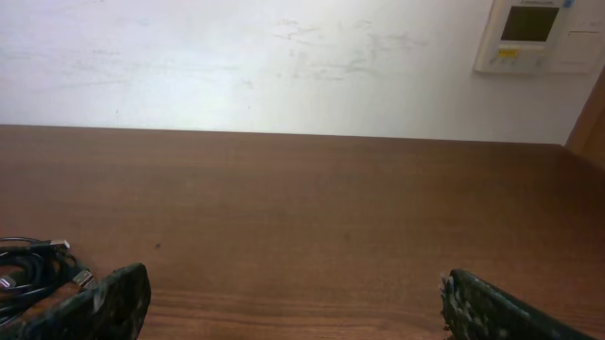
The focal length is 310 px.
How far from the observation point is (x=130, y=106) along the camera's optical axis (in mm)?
601

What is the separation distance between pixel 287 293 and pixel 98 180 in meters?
0.340

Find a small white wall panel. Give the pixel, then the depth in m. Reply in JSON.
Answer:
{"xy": [534, 34], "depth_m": 0.525}

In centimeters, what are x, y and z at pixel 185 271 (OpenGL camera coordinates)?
(-11.6, -10.4, -31.1)

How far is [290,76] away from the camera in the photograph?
57.5 cm

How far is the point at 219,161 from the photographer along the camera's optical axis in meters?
0.513

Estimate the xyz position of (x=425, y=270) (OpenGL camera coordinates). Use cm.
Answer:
(13.4, -10.8, -32.6)

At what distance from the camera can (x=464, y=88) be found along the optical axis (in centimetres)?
58.6

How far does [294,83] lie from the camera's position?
22.87 inches

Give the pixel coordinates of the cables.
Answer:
[33, 267]

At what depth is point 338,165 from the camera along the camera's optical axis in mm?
521

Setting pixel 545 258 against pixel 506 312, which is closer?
pixel 506 312

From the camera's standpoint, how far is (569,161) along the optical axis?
0.573m

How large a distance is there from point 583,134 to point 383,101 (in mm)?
406

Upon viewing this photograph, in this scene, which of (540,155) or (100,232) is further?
(540,155)

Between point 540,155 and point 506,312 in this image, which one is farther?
point 540,155

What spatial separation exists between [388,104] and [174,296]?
0.495 m

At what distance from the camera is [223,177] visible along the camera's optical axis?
471 mm

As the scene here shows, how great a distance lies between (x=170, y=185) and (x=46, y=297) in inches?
7.78
